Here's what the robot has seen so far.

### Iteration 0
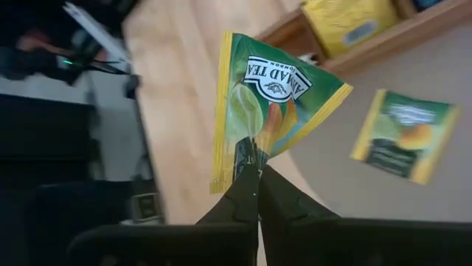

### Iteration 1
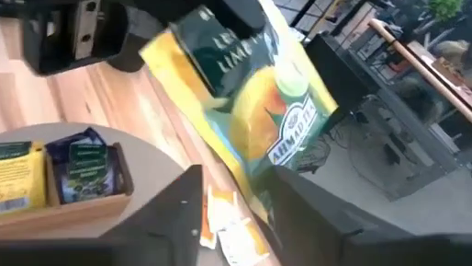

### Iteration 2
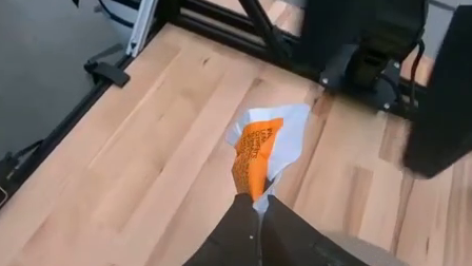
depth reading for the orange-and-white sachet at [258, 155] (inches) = 4.6
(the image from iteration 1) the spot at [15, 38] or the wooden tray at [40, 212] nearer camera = wooden tray at [40, 212]
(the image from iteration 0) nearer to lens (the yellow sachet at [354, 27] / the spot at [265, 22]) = yellow sachet at [354, 27]
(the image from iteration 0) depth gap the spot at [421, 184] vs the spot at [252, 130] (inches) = 4.5
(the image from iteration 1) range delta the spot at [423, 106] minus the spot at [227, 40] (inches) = 110.2
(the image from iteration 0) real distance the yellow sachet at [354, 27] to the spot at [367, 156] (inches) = 5.1
